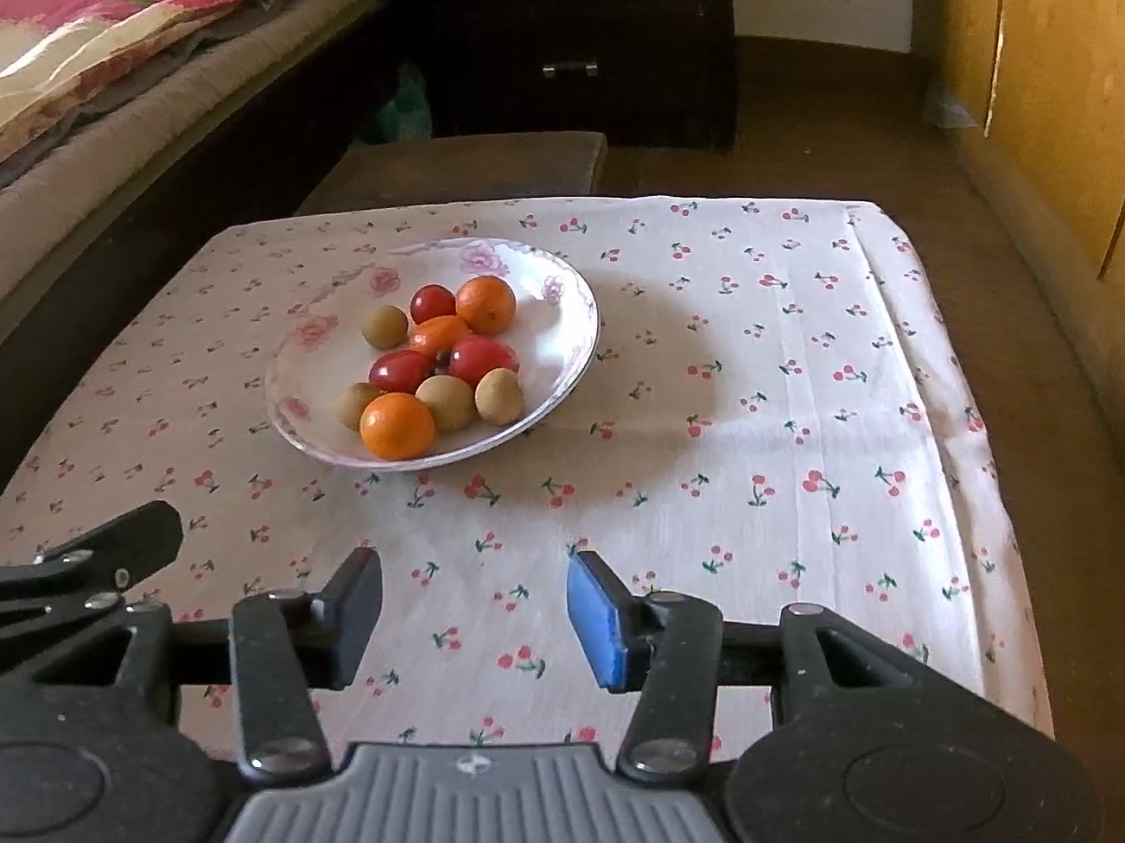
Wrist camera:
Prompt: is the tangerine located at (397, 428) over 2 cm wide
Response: yep

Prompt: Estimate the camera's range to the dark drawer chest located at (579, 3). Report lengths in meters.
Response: The distance from the camera to the dark drawer chest located at (579, 3) is 0.871 m.

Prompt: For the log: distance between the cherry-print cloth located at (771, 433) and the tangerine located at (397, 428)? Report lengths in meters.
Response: The cherry-print cloth located at (771, 433) and the tangerine located at (397, 428) are 0.180 m apart.

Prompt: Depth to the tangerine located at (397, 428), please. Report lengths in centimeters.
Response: The tangerine located at (397, 428) has a depth from the camera of 29.5 cm.

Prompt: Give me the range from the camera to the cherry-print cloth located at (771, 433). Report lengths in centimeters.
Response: The z-distance from the camera to the cherry-print cloth located at (771, 433) is 29.1 cm.

